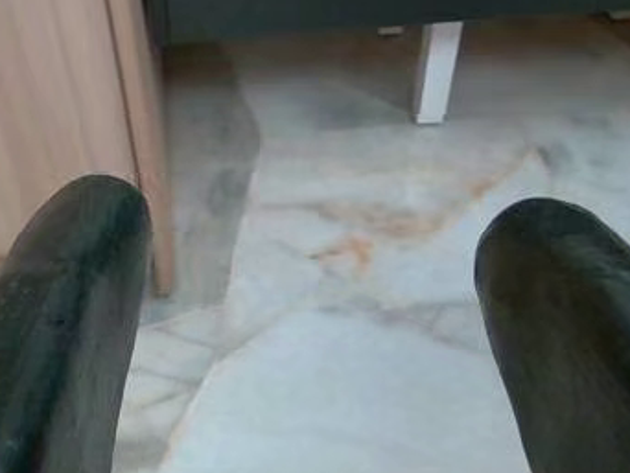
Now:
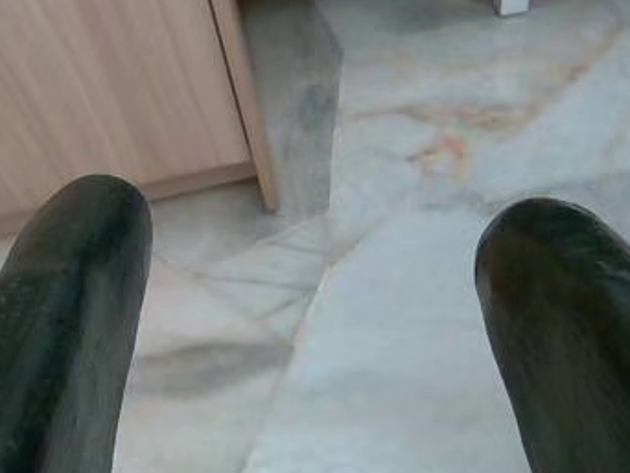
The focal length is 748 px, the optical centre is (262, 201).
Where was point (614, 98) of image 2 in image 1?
hidden
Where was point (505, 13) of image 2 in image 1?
[421, 122]
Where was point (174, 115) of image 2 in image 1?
hidden
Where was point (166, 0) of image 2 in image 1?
[76, 71]
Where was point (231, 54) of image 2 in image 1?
[138, 133]
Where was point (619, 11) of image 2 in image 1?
[528, 135]
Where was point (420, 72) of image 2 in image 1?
[334, 170]
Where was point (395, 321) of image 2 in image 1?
[278, 427]
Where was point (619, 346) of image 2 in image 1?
on the gripper
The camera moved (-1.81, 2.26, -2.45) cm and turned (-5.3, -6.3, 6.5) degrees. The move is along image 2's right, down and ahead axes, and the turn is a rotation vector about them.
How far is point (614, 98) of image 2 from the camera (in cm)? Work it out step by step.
Match in image 1: hidden, so can't triangulate
Estimated depth ~ 92.0 cm
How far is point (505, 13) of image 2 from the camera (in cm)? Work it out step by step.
Match in image 1: (421, 122)
Lens distortion: small
Without the rotation = (421, 122) rotated by (5.3, 6.3, -6.5) degrees = (498, 25)
Parallax in y = 25 - 13 = 12 px
Pixels from centre = 25 - 201 = -176 px
Depth = (focal length * move down - pixels from centre * move ahead) / parallax = (748 * 2.26 - (-176) * (-2.45)) / 12 = (1690.48 - 431.2) / 12 = 1259.28 / 12 = 104.9 cm
